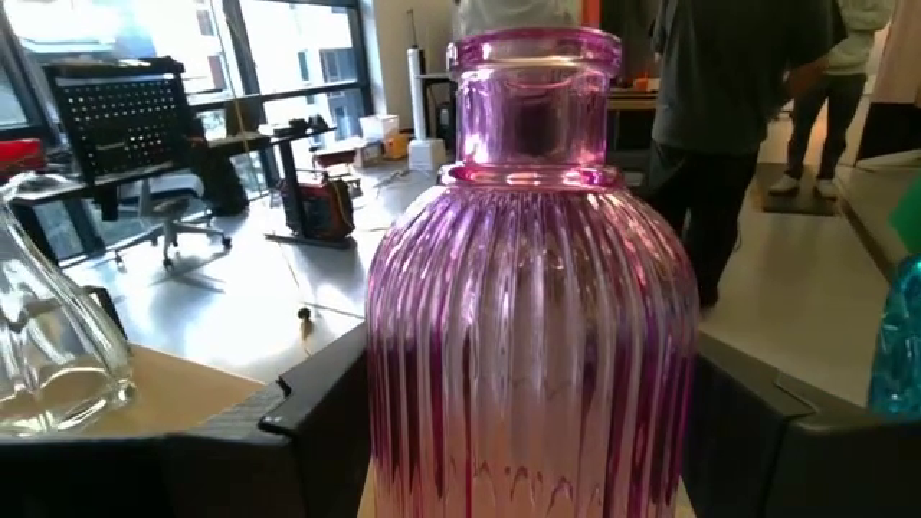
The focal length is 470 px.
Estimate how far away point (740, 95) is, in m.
1.521
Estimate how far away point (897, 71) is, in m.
3.650
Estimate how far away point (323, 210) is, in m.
3.042
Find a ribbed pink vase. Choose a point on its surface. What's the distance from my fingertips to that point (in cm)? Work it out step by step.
Where the fingertips would meet: at (515, 337), depth ≈ 10.9 cm
Ribbed pink vase: at (533, 292), depth ≈ 6.4 cm
Ahead = object depth − fingertip depth = 6.4 − 10.9 = -4.5 cm
Right of the fingertips ≈ -0.2 cm
Down from the fingertips ≈ -1.4 cm
Distance = √(ahead² + right² + down²) = √((-4.5)² + (-0.2)² + (-1.4)²) = 4.7 cm
